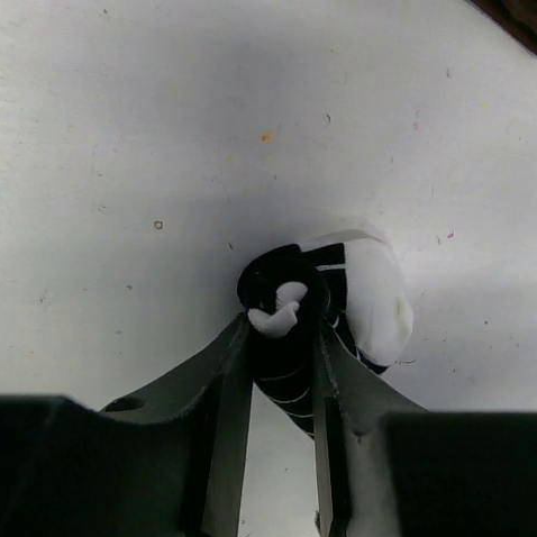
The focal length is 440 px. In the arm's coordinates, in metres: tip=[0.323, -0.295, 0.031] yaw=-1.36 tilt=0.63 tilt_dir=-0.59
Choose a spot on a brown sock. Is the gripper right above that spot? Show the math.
Brown sock: at (536, 23)
Where the gripper would land: (284, 324)
Gap right in the image ≈ 0.099 m
Gap up in the image ≈ 0.093 m
Image right, in the arm's axes = (cos(yaw), sin(yaw)) = (cos(-1.36), sin(-1.36)) = (0.209, -0.978)
Image up, in the arm's axes = (-sin(yaw), cos(yaw)) = (0.978, 0.209)
Move = gap right * image right + gap up * image up = 0.099 * (0.209, -0.978) + 0.093 * (0.978, 0.209) = (0.112, -0.077) m
Target = tip + move = (0.323, -0.295) + (0.112, -0.077) = (0.435, -0.372) m
Distance to move = sqrt(0.112^2 + (-0.077)^2) = 0.136 m
Lined up (within 0.02 m)? 0.136 >= 0.02, so no
